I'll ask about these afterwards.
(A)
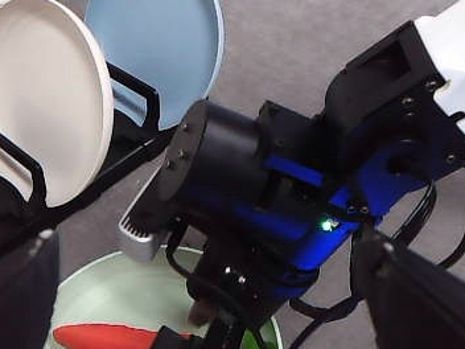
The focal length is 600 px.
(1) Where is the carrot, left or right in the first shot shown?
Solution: Left.
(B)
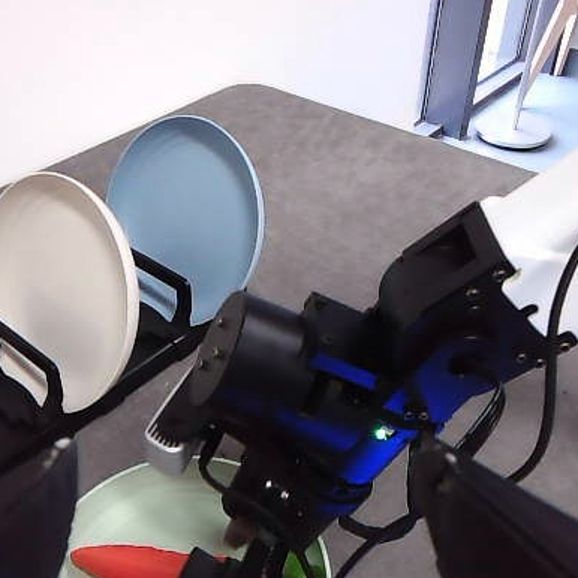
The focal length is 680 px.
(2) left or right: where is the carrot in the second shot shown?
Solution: Left.
